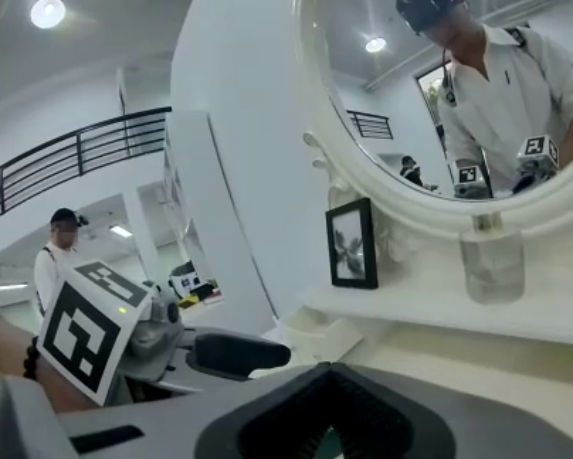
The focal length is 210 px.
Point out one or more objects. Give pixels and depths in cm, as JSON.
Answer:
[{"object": "jar", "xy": [495, 262], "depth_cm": 13.7}]

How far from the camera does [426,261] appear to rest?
0.288 metres

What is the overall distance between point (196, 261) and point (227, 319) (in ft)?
2.973

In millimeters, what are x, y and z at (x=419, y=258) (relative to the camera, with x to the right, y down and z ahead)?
(213, 43, 300)

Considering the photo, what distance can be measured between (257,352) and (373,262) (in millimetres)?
230

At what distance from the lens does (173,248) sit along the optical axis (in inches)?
130.81

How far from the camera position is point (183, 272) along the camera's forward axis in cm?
229.9

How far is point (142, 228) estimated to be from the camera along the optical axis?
3.129 meters

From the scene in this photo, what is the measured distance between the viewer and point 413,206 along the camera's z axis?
10.83 inches

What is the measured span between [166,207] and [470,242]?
12.788ft

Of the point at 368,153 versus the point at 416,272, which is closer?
the point at 416,272

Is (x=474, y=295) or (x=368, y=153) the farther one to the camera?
(x=368, y=153)

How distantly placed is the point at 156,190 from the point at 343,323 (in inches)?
151.62

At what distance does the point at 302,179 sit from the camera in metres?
0.565

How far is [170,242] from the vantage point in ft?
10.945

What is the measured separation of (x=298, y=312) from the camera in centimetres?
42.5

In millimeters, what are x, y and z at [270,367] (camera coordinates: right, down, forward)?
(-21, 133, 185)

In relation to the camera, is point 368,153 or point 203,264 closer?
point 368,153
